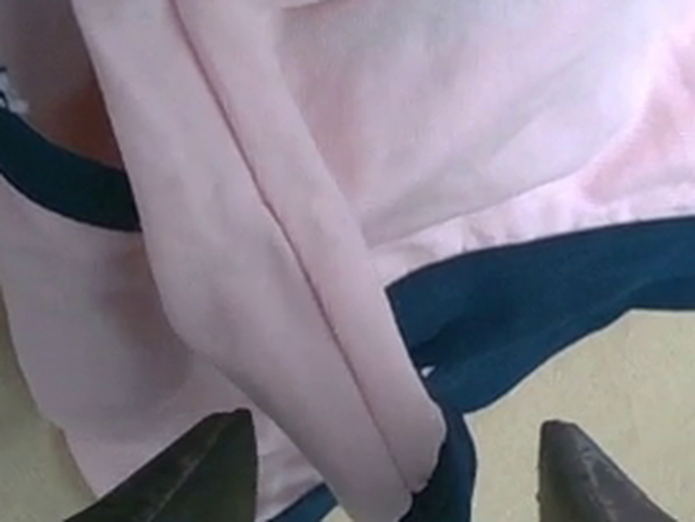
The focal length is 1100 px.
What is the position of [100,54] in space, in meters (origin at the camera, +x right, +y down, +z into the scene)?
(-0.026, -0.022, 0.119)

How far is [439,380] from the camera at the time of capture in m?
0.192

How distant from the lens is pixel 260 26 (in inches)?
5.01

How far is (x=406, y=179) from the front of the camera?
152mm

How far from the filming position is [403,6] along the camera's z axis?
141mm

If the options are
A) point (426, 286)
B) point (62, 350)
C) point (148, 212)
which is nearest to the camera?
point (148, 212)

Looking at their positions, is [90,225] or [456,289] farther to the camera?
[456,289]

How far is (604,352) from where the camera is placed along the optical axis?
24.2cm

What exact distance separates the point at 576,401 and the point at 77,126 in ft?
0.477

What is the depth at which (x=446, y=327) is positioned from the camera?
0.616 feet

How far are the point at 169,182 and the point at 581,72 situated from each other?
2.65 inches

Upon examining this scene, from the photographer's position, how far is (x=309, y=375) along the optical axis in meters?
0.132

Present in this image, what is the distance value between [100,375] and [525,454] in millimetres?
115

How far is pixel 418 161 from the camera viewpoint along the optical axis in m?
0.152

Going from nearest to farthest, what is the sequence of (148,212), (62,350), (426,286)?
(148,212) < (62,350) < (426,286)

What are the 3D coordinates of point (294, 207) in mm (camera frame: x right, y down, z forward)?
(-6, -6, 126)

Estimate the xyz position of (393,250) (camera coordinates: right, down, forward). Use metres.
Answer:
(0.007, -0.002, 0.171)

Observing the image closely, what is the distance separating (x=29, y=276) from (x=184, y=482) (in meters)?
0.043

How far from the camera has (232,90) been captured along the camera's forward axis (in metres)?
0.123

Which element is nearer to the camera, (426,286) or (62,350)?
(62,350)

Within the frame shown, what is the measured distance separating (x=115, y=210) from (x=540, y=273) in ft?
0.264

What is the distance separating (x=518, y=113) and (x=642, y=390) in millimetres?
124
